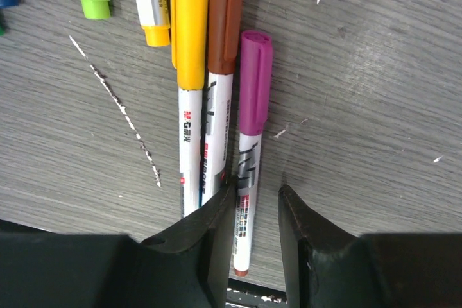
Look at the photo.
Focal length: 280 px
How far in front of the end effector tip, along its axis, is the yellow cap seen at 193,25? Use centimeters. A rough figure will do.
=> 2cm
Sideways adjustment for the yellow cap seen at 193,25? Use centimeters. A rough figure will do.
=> 2cm to the left
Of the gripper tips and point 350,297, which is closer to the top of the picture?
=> the gripper tips
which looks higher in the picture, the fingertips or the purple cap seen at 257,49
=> the purple cap seen at 257,49
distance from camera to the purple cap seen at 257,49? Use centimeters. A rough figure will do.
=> 10cm
